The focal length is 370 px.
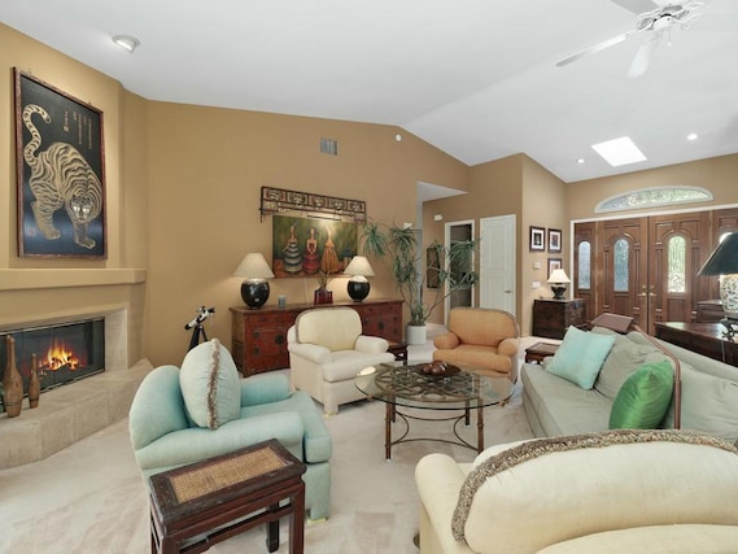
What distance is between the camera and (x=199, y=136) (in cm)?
461

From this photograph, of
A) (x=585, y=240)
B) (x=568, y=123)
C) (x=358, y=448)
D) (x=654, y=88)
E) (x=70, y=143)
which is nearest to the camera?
(x=358, y=448)

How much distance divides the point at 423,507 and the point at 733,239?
2.62 m

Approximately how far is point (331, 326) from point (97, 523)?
2.34 meters

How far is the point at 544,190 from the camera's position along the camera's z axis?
688 cm

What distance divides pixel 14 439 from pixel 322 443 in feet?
7.12

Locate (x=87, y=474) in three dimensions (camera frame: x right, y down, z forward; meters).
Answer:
(-1.80, 1.26, 2.41)

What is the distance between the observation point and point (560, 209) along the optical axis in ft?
23.8

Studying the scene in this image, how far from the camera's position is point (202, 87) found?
415 centimetres

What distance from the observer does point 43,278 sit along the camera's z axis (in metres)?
2.92

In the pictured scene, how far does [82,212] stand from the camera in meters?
3.36

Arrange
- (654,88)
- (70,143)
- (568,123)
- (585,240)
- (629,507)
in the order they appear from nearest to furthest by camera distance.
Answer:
(629,507) → (70,143) → (654,88) → (568,123) → (585,240)

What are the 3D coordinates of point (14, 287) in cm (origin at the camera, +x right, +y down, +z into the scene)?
(-255, 8, 272)

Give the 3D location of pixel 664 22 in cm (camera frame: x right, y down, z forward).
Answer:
(202, -174, 254)

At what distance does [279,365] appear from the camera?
465cm

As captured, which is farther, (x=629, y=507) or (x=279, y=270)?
(x=279, y=270)

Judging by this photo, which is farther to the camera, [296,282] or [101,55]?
[296,282]

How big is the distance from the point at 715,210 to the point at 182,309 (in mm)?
7693

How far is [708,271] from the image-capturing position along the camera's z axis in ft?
7.92

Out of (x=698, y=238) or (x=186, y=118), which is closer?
(x=186, y=118)

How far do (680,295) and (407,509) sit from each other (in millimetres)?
6253

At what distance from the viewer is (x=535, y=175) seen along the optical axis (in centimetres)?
669

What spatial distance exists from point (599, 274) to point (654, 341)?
17.0 ft
